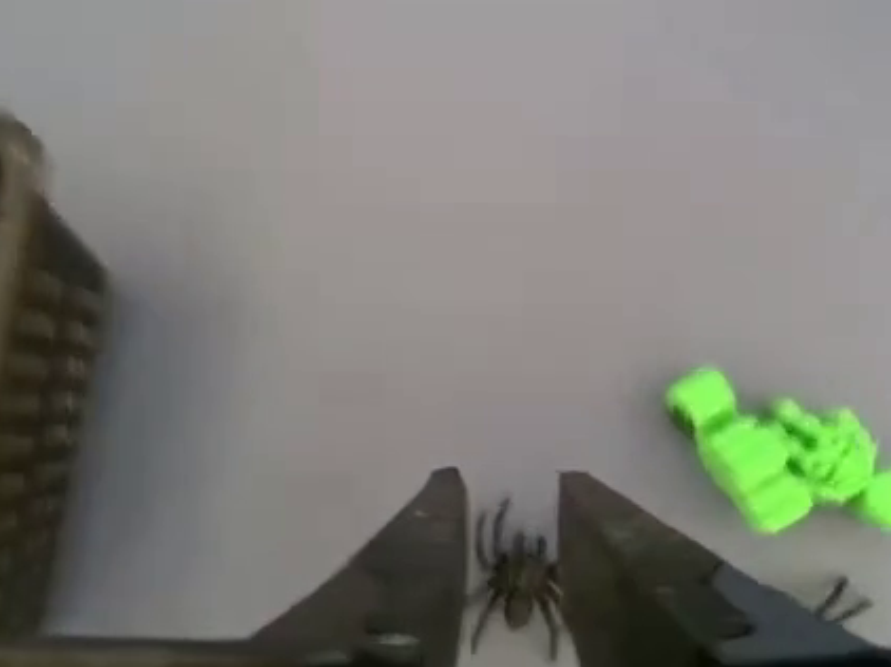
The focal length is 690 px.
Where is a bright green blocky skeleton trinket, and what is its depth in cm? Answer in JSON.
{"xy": [788, 461], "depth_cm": 14.0}
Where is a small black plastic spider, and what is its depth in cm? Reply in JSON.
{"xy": [520, 587], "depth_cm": 14.4}
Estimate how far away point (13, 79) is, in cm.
14.8
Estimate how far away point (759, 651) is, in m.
0.053
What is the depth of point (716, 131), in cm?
14.7
